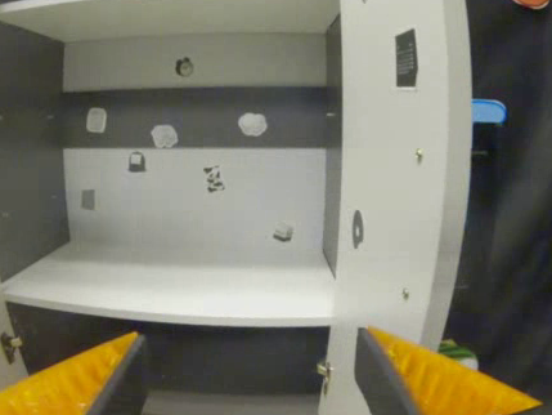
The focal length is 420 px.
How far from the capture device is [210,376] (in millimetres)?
641

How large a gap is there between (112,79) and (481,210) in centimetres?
84.0

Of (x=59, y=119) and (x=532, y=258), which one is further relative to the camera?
(x=532, y=258)

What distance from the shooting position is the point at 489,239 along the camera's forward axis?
896 mm

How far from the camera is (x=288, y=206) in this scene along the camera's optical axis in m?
0.73

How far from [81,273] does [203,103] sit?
378 mm

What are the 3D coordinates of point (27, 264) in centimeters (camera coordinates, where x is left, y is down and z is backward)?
(39.7, 11.5, -57.4)

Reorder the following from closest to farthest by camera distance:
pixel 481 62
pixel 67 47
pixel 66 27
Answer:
pixel 66 27 < pixel 67 47 < pixel 481 62

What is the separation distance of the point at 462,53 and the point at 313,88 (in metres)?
0.51

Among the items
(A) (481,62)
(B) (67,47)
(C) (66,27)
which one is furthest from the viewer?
(A) (481,62)

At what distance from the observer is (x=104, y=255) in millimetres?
671

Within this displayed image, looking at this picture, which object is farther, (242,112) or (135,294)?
(242,112)

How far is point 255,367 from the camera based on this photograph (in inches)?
26.15

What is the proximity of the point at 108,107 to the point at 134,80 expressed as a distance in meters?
0.07

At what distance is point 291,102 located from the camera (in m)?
0.68

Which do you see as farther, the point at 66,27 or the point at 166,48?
the point at 166,48

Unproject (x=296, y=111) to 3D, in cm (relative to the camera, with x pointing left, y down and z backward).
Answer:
(-3.7, -18.4, -68.1)

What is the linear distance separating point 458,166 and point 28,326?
640 mm

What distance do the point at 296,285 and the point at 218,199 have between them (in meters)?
0.24

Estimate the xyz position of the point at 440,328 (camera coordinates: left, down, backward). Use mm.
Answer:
(-99, 84, -226)

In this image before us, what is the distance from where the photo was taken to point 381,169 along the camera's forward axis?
0.31 meters

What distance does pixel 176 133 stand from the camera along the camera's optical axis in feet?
2.24

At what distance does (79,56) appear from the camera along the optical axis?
631 mm
